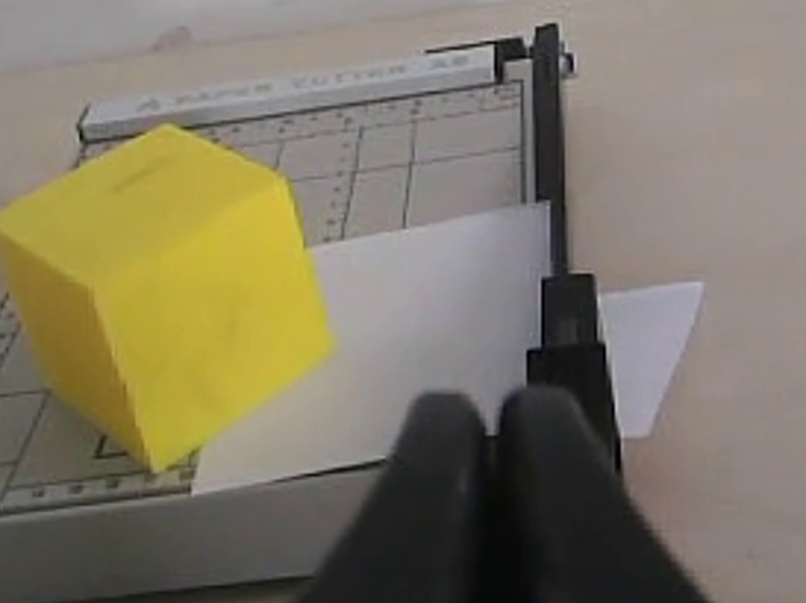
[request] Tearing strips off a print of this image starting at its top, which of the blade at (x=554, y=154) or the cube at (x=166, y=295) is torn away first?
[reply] the blade
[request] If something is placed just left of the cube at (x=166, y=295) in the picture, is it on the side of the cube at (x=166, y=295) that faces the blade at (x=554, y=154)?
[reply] no
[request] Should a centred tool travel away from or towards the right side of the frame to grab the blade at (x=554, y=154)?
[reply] towards
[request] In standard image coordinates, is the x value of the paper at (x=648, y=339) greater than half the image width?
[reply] yes
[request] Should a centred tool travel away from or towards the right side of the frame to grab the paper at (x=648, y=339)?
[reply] towards
